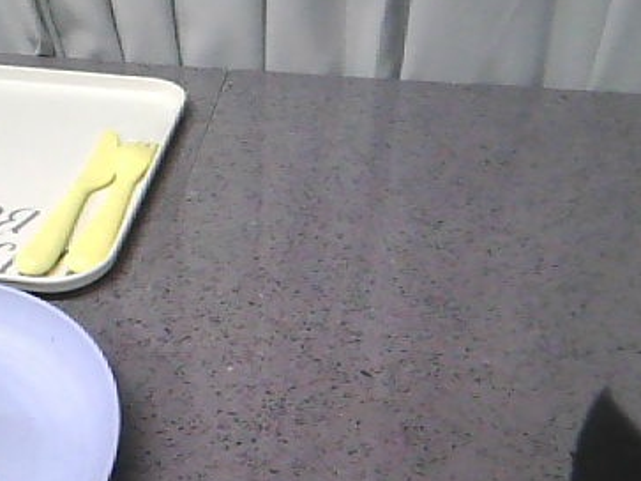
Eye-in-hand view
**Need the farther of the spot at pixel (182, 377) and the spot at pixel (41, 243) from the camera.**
the spot at pixel (41, 243)

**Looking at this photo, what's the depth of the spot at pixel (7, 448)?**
about 0.37 m

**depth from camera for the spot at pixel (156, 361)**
about 0.43 m

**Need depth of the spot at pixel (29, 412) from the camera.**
about 0.39 m

